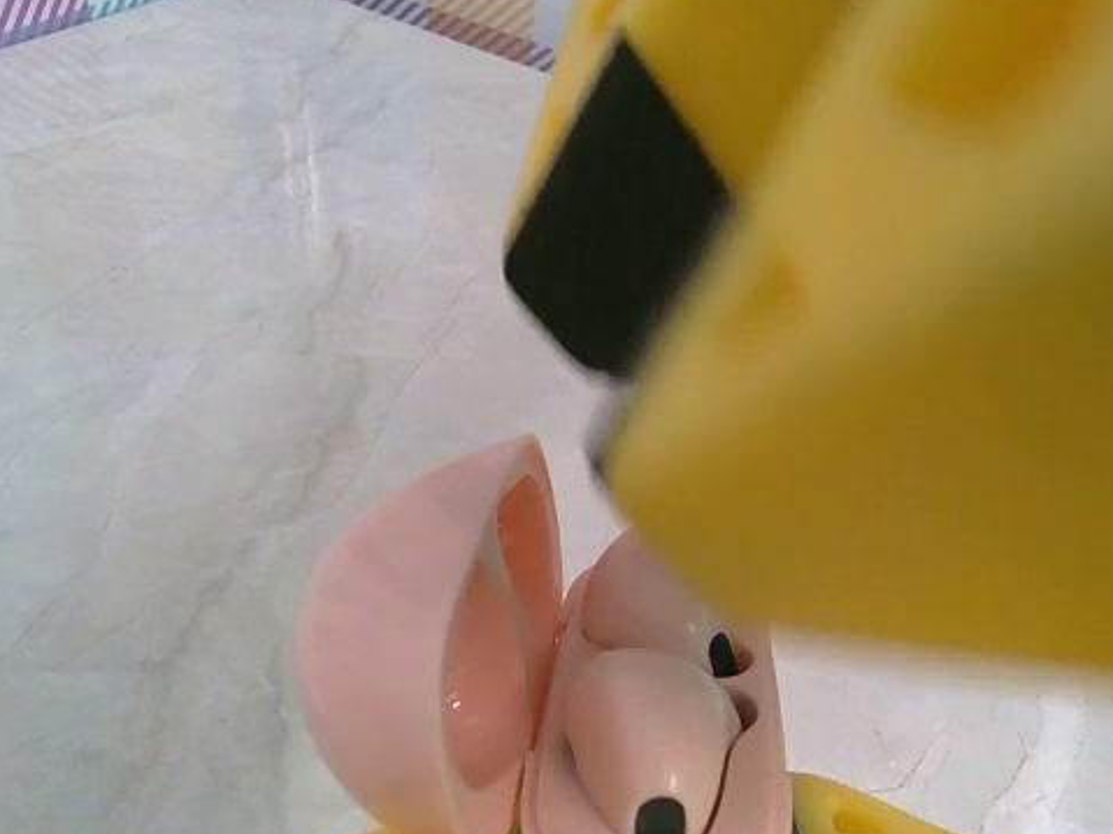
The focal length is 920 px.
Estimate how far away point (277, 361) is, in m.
0.359
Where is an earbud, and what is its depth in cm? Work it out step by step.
Location: (651, 728)
Edges: (563, 721), (724, 773)
Apparent size = sqrt((724 - 563)^2 + (773 - 721)^2) = 169 px
Physical size: about 1.3 cm
Depth = focal length * physical size / apparent size = 920 * 1.3 / 169 = 7.1 cm
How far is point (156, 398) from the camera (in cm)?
33.4
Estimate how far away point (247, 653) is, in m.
0.268
